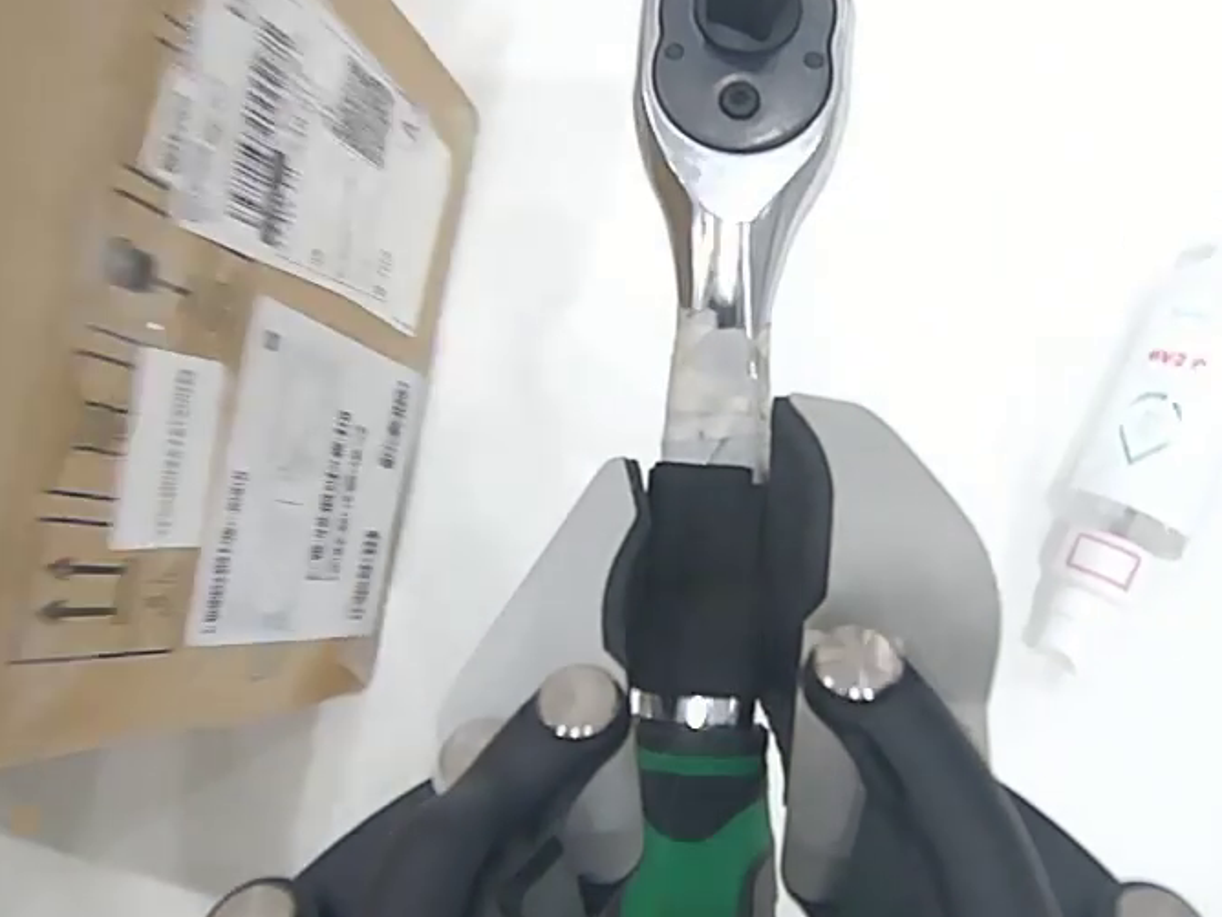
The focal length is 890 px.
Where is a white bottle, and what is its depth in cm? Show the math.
Pixel: (1206, 346)
Edge pixels: (1090, 423), (1216, 486)
Span in the image = sqrt((1216 - 1090)^2 + (486 - 423)^2) = 141 px
Real span ≈ 4.2 cm
Distance = focal length * real span / span in the image = 890 * 4.2 / 141 = 26.5 cm
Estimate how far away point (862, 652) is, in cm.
8.7
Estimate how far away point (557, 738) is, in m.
0.082
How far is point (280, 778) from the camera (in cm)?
34.1
